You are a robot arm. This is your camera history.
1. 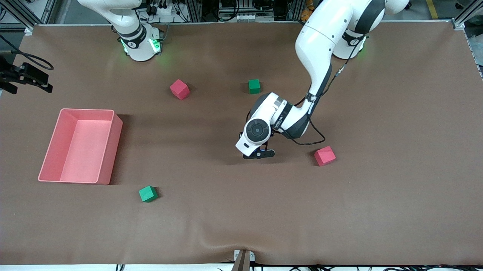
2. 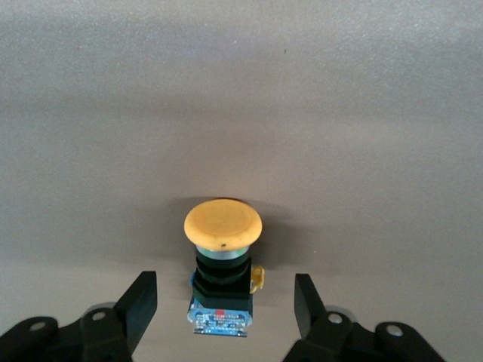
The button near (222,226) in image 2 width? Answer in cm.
3.8
